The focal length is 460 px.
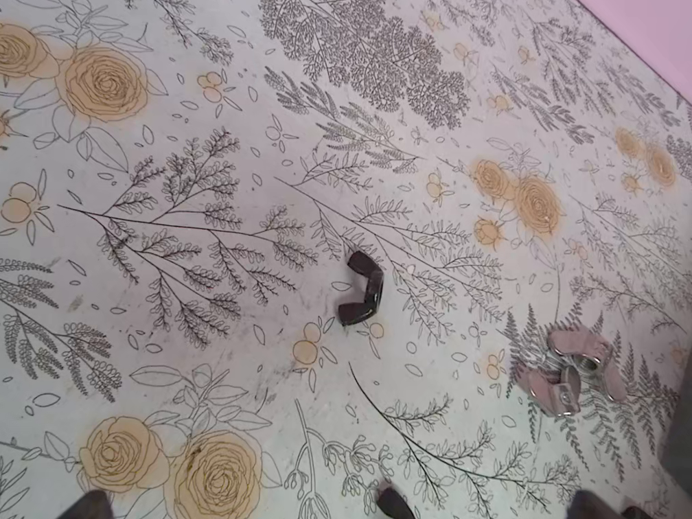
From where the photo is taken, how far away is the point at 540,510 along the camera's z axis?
0.858 ft

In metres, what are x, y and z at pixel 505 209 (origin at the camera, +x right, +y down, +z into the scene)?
(0.110, -0.032, 0.318)

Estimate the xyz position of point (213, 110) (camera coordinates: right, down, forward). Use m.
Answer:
(-0.072, -0.075, 0.247)

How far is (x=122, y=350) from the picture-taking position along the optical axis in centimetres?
19.7

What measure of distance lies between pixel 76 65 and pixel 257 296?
0.137m

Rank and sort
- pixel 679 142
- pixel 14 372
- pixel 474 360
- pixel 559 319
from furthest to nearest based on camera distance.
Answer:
pixel 679 142, pixel 559 319, pixel 474 360, pixel 14 372

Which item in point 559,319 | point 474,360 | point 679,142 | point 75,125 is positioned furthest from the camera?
point 679,142

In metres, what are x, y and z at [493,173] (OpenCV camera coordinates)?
(0.103, -0.056, 0.323)

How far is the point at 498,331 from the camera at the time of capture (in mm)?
285

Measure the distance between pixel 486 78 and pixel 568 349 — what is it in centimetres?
19.3

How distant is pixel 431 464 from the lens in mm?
242

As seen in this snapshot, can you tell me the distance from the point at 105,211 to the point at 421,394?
0.590 ft

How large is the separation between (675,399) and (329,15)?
0.350 meters

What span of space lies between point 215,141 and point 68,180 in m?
0.071

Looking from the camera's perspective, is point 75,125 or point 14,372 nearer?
point 14,372

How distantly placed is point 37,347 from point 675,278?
17.19 inches

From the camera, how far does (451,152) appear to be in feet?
1.025

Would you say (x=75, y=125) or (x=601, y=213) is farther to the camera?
(x=601, y=213)

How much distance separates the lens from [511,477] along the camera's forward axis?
10.23 inches

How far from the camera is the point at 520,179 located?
0.333 metres

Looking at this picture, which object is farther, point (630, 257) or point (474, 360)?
point (630, 257)

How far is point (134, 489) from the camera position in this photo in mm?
186

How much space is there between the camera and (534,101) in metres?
0.366
